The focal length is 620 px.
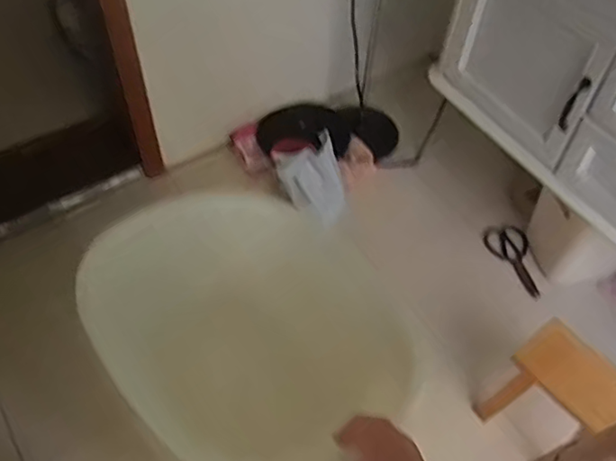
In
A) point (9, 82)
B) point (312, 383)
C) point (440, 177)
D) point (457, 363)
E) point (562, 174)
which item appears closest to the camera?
point (312, 383)

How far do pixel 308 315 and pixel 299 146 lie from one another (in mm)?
899

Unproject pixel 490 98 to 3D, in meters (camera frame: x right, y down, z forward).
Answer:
(0.375, -0.271, 1.275)

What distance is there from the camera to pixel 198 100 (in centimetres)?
168.2

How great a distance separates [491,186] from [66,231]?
3.911 ft

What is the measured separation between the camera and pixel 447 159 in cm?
180.8

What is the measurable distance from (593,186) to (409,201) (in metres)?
0.542

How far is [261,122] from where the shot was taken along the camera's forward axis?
1.737 metres

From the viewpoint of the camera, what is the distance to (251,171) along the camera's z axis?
1780mm

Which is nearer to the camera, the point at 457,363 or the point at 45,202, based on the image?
the point at 457,363

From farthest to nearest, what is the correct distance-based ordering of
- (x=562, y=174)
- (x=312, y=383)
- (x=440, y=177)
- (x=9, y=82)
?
1. (x=440, y=177)
2. (x=9, y=82)
3. (x=562, y=174)
4. (x=312, y=383)

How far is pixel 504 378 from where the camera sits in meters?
1.396

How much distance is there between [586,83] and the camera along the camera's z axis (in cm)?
108.0

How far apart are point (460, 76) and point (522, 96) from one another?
6.41 inches

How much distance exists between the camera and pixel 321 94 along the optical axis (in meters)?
1.704

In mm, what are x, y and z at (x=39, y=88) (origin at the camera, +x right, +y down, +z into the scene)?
(-736, -388, 1700)

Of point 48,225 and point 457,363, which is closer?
point 457,363

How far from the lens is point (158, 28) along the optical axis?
60.74 inches

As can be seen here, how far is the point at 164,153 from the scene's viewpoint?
173.8 cm

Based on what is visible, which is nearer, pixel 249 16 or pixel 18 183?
pixel 249 16

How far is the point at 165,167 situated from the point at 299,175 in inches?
16.81

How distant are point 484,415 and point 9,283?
1.237 m

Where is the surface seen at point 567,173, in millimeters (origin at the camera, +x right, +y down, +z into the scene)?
(509, -112, 1215)
